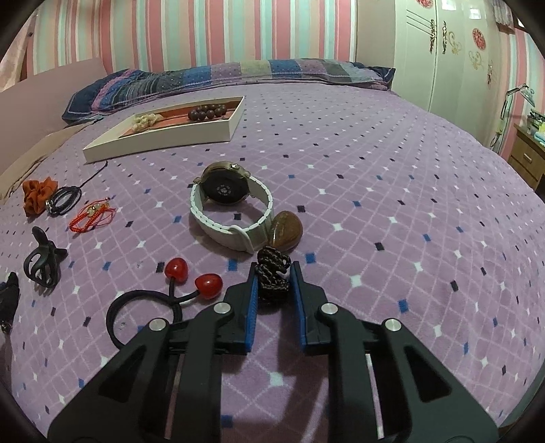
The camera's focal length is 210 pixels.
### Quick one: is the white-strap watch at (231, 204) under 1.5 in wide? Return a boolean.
false

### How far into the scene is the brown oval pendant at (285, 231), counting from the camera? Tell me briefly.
Somewhere near 5.4 in.

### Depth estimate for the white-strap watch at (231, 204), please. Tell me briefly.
Approximately 7.2 in.

